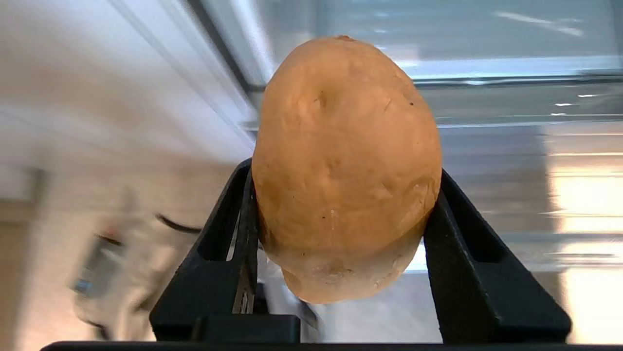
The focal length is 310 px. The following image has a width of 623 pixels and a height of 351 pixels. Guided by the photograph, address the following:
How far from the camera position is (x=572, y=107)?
0.453 metres

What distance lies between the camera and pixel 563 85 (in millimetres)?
458

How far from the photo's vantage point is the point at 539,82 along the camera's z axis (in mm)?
461

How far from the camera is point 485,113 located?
460mm

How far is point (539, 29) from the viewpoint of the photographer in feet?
1.330

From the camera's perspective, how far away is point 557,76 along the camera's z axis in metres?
0.461

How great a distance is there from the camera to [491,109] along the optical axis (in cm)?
46.0

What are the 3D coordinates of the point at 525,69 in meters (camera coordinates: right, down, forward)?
(0.316, -0.159, 0.457)

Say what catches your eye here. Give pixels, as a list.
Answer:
- potato (346, 166)

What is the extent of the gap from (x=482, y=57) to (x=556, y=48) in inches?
3.96

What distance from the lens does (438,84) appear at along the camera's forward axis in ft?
1.554

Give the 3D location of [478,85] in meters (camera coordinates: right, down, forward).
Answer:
(0.250, -0.138, 0.466)
